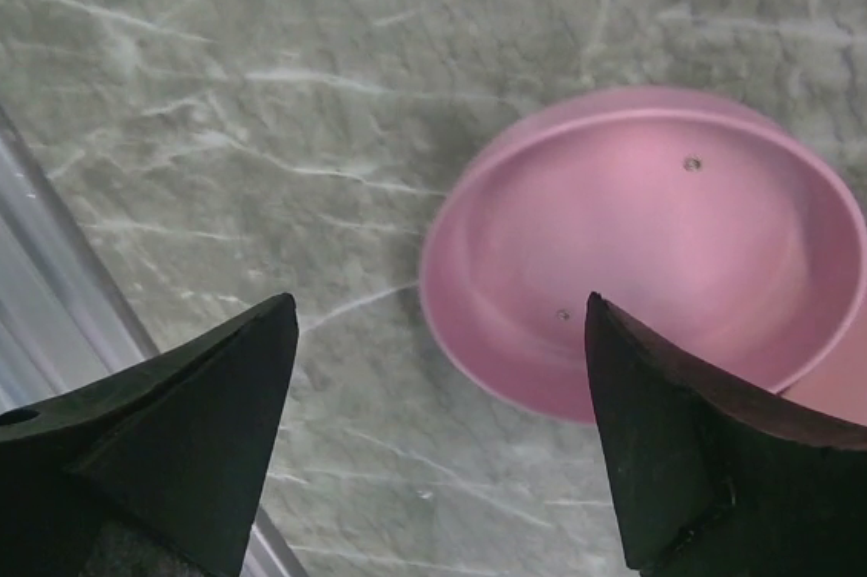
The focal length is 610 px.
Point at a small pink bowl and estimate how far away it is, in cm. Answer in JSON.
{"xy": [669, 201], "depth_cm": 16.6}
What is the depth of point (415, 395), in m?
0.222
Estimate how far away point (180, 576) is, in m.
0.091
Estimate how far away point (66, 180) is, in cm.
19.6
